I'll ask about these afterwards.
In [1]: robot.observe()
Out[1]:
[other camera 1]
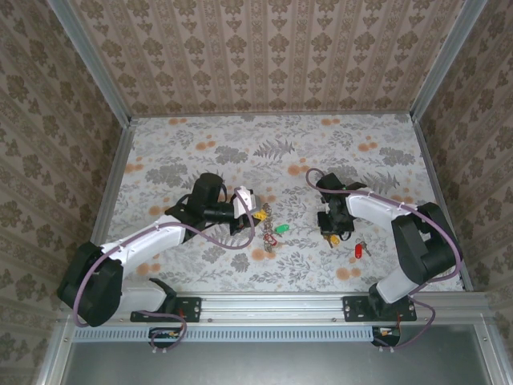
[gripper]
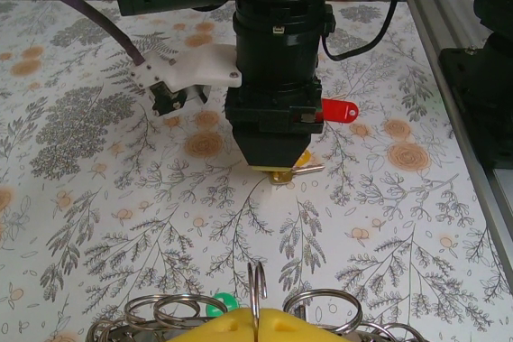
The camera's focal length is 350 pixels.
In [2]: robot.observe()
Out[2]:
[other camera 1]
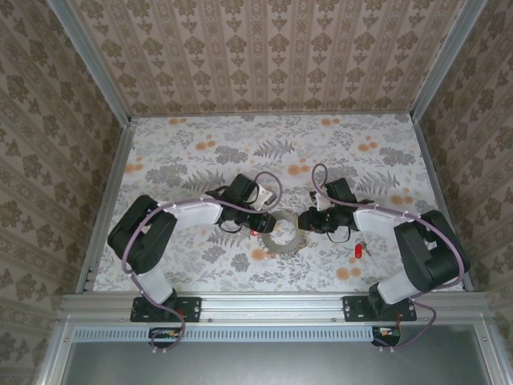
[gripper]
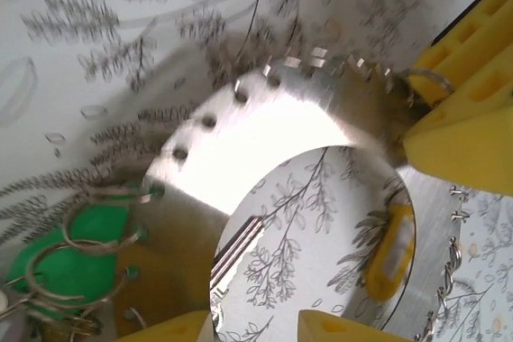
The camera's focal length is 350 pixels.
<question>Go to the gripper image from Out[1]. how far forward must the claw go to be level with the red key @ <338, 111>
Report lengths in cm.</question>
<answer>30.4cm along the approach axis.</answer>
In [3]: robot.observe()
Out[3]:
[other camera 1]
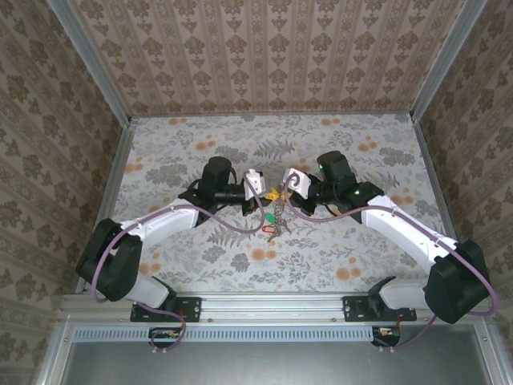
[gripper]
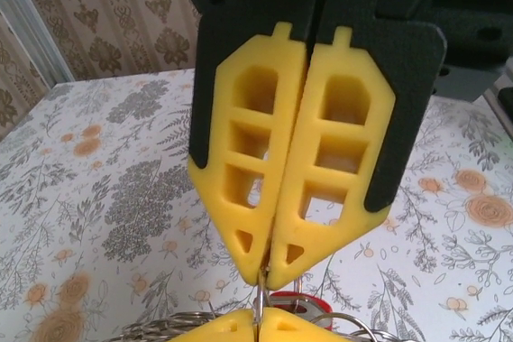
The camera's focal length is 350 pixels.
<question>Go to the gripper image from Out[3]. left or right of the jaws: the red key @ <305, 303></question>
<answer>Going by the photo, right.</answer>
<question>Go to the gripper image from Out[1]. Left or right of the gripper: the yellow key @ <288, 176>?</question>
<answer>Easy: right.</answer>
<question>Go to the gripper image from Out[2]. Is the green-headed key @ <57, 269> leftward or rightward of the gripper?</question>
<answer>It's left for the green-headed key @ <57, 269>.</answer>
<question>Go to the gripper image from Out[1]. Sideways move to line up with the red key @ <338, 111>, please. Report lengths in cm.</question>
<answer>Maybe 9.1cm right.</answer>
